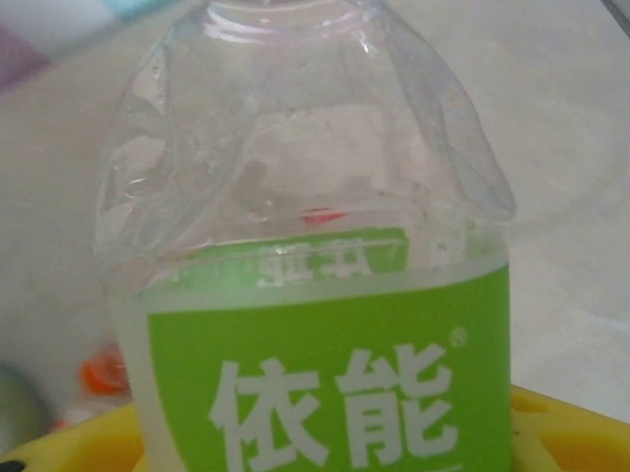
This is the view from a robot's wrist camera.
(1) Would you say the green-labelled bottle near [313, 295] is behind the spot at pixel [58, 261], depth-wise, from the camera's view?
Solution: nope
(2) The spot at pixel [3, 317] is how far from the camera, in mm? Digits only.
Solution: 433
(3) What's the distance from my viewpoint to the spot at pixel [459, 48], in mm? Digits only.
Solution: 366
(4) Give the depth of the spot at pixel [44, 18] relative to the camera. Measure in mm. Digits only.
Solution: 482
